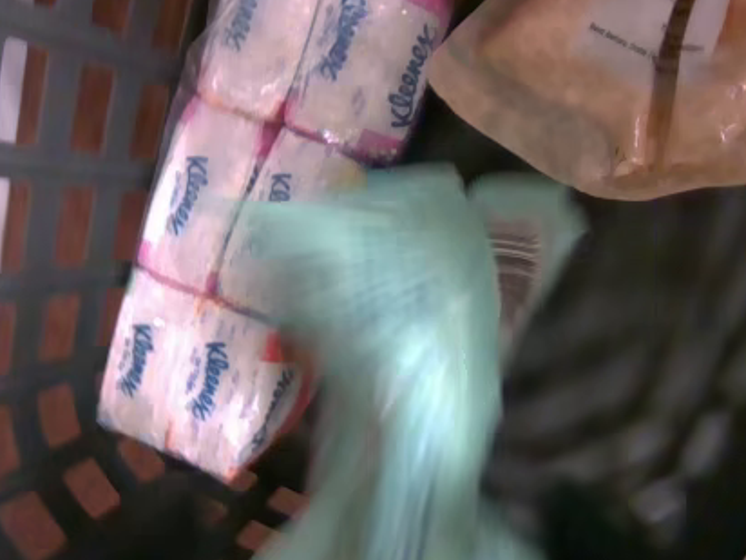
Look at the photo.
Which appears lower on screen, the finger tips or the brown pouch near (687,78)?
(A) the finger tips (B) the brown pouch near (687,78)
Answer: A
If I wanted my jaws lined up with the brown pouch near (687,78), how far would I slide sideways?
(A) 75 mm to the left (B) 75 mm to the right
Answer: B
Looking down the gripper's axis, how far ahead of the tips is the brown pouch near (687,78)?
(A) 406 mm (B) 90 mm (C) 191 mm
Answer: B
